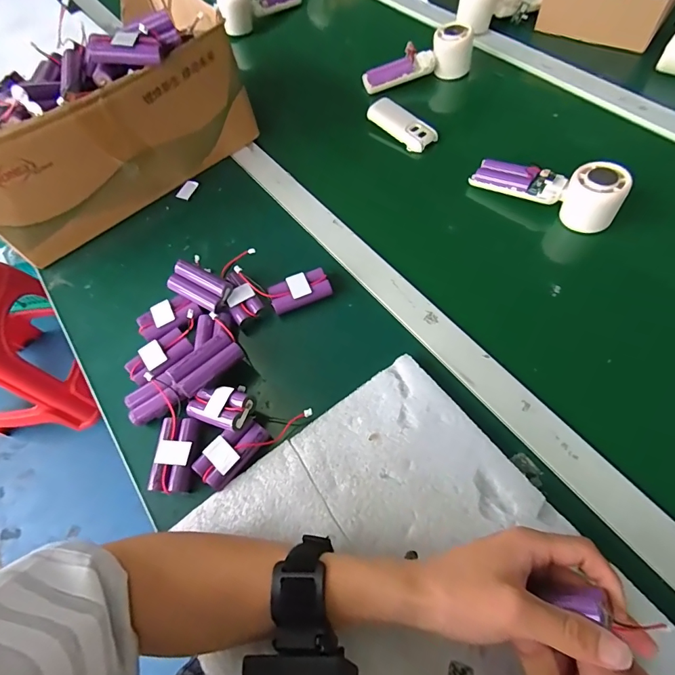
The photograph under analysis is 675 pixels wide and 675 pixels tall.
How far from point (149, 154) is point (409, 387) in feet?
1.36

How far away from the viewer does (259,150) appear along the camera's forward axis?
0.59 meters

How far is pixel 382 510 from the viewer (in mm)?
334

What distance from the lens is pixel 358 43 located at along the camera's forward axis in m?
0.70

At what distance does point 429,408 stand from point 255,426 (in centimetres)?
16.1

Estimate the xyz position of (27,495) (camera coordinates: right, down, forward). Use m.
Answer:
(-0.859, 0.436, 1.124)

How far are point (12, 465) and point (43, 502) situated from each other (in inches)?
5.92

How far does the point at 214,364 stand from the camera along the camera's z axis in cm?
38.8

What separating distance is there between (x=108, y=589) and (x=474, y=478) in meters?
0.27

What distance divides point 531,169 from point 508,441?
320mm

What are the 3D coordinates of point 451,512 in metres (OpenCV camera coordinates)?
(0.092, 0.141, 0.329)

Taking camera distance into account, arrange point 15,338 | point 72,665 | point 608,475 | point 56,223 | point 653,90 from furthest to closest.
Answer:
point 15,338 > point 653,90 > point 56,223 > point 608,475 > point 72,665

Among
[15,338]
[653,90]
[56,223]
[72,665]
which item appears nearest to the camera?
[72,665]

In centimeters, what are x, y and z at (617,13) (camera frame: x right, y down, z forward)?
(41.4, -48.0, 60.1)

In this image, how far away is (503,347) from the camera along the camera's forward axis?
2.019ft

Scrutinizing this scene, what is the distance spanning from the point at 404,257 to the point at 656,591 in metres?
0.50

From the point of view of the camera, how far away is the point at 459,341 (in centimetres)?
41.1

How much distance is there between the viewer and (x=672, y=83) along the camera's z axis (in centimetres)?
58.4

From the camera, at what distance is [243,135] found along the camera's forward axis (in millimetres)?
579

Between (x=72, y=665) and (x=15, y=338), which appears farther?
(x=15, y=338)

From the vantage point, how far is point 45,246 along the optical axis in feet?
1.62

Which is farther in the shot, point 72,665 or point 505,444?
point 505,444

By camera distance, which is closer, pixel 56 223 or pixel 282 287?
pixel 282 287
